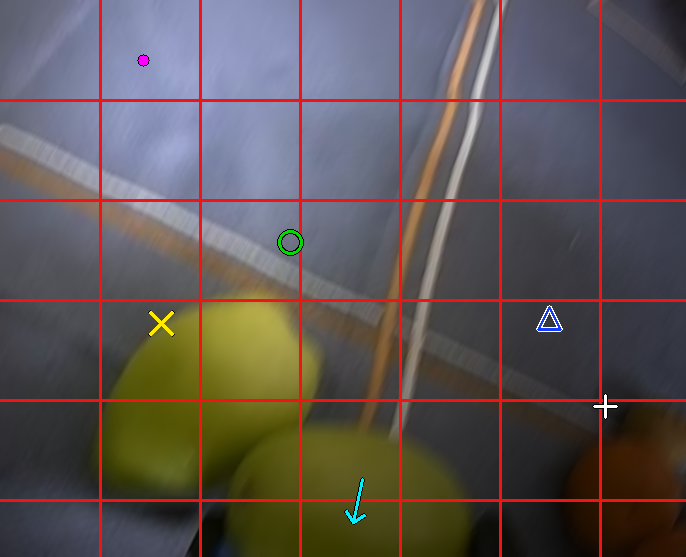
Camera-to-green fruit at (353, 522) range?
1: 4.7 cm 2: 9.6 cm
2

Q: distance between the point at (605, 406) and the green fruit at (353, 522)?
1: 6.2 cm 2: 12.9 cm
2

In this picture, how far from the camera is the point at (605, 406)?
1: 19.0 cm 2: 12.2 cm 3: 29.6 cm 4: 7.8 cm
1

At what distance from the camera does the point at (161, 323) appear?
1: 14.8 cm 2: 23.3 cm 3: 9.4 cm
1

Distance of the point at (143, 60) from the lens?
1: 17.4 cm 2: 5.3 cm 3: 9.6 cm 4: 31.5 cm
1

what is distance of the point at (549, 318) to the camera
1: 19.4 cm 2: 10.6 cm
1

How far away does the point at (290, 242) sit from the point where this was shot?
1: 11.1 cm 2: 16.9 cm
2

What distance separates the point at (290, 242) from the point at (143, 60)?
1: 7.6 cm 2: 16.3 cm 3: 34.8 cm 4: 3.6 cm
1

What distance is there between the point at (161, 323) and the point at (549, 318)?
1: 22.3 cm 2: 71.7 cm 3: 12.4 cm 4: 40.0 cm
3

